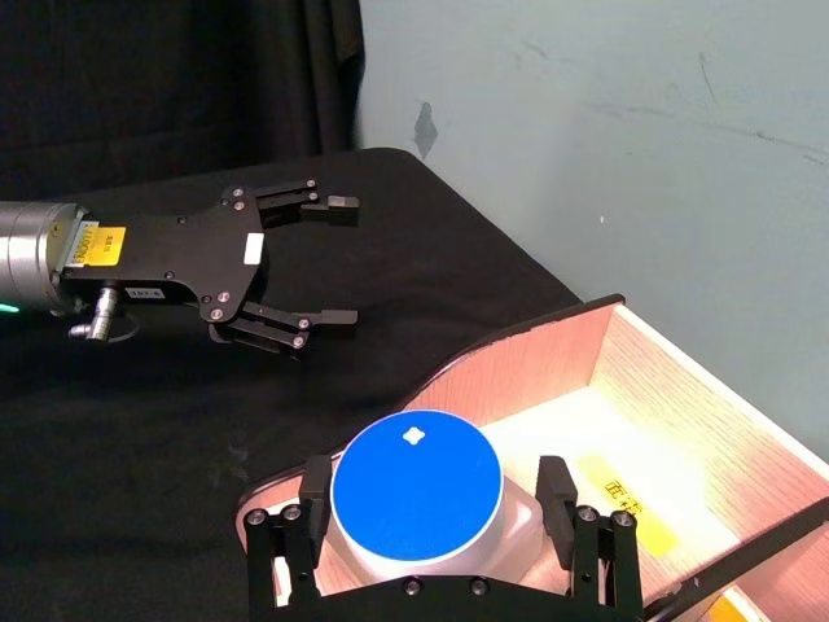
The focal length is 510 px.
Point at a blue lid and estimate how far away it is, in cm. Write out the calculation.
Pixel: (419, 480)
Endpoints: (332, 485), (501, 485)
Span in pixels = 501 − 332 = 169 px
True span ≈ 4.7 cm
Depth = focal length × true span / span in pixels = 510 × 4.7 / 169 = 14.2 cm
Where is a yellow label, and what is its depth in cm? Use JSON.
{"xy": [657, 538], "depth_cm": 20.3}
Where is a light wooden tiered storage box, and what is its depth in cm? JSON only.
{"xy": [583, 385], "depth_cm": 26.3}
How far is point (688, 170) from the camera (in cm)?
33.8
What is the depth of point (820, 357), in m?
0.290
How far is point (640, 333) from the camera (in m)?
0.223
